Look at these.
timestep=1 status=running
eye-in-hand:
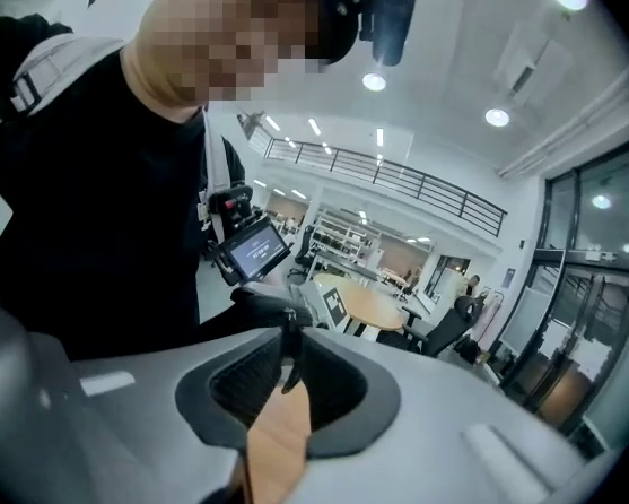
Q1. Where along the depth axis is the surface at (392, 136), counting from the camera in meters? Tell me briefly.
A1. It's about 3.57 m away.

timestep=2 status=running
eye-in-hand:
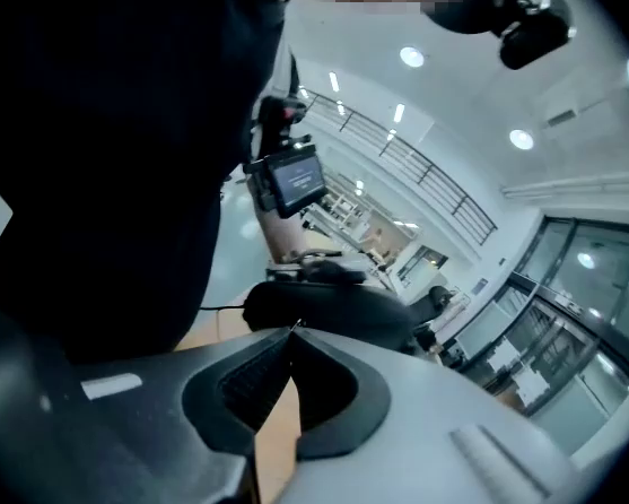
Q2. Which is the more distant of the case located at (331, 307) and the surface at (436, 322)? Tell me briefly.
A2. I'd go with the surface at (436, 322).

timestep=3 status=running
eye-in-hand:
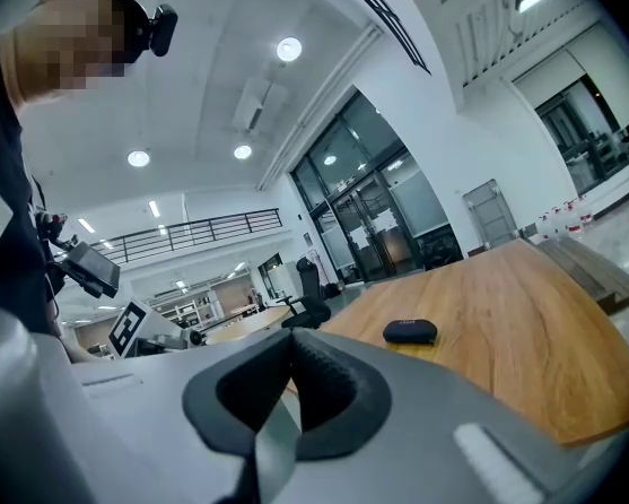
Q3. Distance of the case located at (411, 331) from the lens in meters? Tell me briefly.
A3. Roughly 0.40 m from the viewpoint.

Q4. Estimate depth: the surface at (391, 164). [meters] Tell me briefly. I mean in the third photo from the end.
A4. I'd say 3.81 m.

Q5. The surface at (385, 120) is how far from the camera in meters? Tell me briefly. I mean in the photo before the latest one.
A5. Around 3.51 m.

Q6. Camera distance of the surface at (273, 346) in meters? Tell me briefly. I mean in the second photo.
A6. Maybe 0.09 m.

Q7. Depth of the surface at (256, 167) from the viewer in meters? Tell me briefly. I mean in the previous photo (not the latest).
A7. I'd say 0.20 m.

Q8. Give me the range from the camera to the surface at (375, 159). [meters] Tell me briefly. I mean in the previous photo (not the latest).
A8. It's 3.71 m away.

